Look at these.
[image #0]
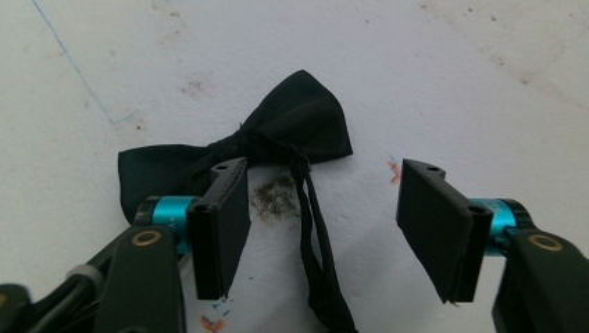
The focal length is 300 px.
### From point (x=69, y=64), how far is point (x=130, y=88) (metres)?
0.040 m

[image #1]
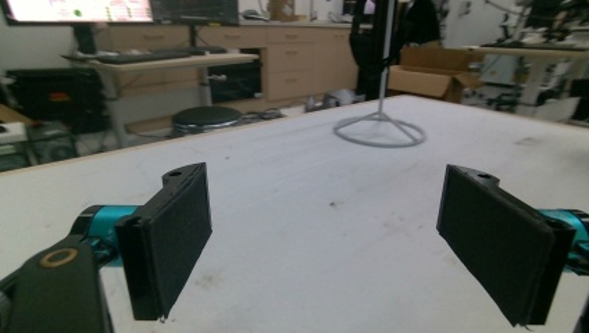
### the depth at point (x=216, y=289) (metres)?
0.182 m

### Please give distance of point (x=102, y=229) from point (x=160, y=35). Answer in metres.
2.558 m

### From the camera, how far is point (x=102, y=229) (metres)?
0.075 m

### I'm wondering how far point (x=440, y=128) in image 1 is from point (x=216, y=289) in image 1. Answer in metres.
0.442 m

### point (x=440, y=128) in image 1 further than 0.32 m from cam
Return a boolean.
true

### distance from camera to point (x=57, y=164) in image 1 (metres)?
0.345 m

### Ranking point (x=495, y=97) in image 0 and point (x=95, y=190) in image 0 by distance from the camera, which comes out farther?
point (x=495, y=97) in image 0

